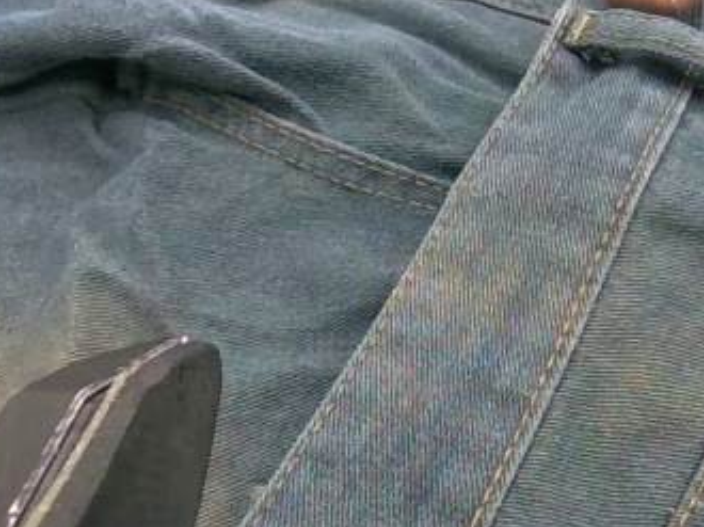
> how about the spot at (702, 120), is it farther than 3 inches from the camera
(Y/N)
Y
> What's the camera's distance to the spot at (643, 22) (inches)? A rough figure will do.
It's 7 inches away.
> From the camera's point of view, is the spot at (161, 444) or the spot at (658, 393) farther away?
My answer is the spot at (658, 393).
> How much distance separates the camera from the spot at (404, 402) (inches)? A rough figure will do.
About 6 inches from the camera.
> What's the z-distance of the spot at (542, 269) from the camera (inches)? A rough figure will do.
Depth: 6 inches.
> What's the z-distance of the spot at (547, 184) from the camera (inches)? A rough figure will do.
7 inches from the camera.
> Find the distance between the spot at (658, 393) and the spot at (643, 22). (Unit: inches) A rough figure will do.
Close to 3 inches.
